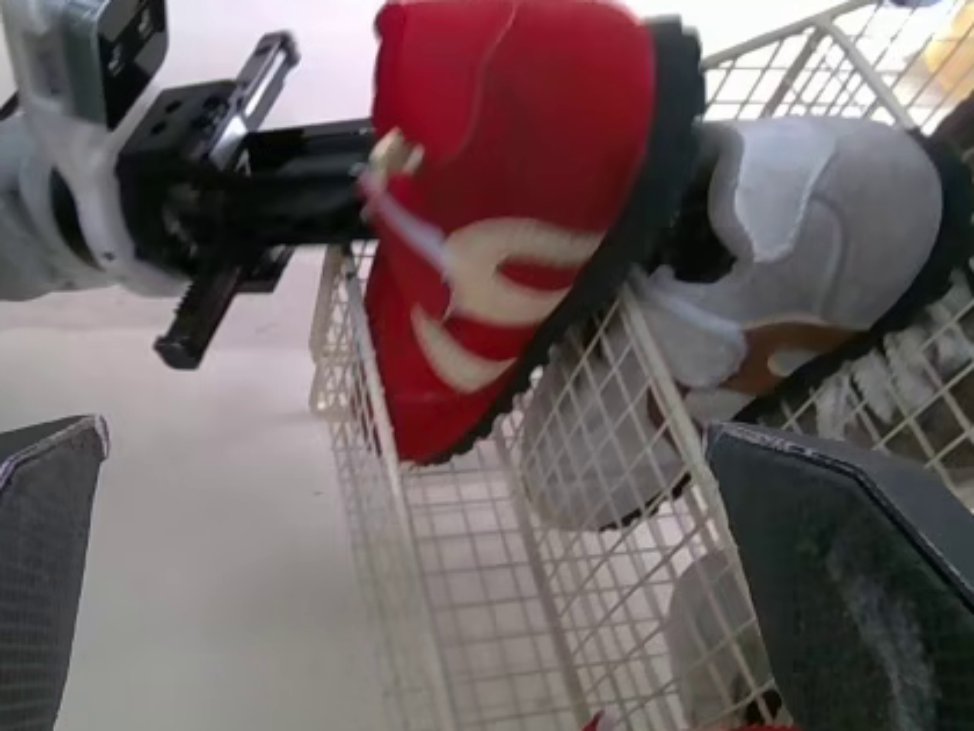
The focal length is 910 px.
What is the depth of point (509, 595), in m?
0.341
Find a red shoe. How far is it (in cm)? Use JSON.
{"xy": [536, 112], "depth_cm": 18.9}
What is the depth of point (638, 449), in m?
0.260
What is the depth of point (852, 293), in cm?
21.5
